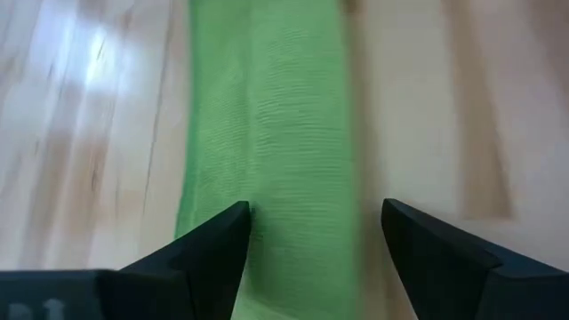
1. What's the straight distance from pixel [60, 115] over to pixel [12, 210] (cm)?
Roughly 8.9 cm in a straight line.
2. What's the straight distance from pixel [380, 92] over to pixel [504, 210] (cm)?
Roughly 6.6 cm in a straight line.
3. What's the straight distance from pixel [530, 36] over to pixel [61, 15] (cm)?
Roughly 38.3 cm in a straight line.
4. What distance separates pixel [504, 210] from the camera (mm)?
It's 99 mm away.
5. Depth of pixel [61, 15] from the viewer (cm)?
Maybe 29.0 cm.
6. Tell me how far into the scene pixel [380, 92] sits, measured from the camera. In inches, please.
Estimated at 5.1 in.
